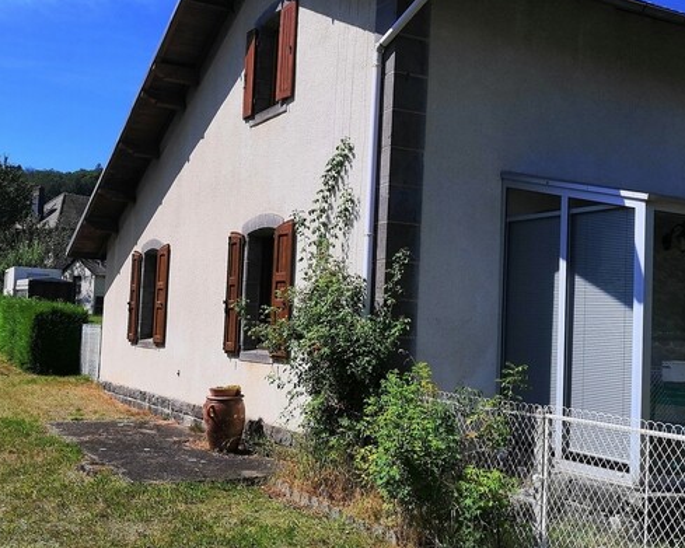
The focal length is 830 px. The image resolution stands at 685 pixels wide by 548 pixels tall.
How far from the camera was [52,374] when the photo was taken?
18.1m

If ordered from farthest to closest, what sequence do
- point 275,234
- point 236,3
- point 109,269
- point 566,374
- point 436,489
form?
point 109,269 → point 236,3 → point 275,234 → point 566,374 → point 436,489

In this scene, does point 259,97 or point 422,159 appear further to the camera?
point 259,97

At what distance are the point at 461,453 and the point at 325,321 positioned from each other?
7.28 feet

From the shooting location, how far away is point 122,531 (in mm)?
5791

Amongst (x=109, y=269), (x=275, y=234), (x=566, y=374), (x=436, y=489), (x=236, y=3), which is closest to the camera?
(x=436, y=489)

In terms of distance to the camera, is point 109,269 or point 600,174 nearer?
point 600,174

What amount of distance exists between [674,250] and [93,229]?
11.8 m

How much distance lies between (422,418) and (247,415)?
180 inches

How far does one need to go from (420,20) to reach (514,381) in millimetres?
3330

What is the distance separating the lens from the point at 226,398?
9.29 m

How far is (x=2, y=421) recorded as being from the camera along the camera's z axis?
1085 centimetres

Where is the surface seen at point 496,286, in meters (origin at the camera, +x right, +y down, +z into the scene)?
(1.40, 0.12, 7.74)

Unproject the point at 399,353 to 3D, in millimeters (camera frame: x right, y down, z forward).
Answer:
(493, 696, 7275)

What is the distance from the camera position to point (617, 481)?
6215mm

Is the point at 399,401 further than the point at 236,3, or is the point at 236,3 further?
the point at 236,3

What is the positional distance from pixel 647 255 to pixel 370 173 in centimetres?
242

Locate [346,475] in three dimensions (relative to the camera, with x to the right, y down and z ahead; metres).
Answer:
(0.03, 1.68, 6.92)

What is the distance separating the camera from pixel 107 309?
52.3 ft

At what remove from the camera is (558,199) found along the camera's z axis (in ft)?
25.7

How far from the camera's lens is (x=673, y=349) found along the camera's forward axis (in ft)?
23.3

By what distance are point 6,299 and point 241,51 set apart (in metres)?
13.1

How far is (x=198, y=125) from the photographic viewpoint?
39.7 ft
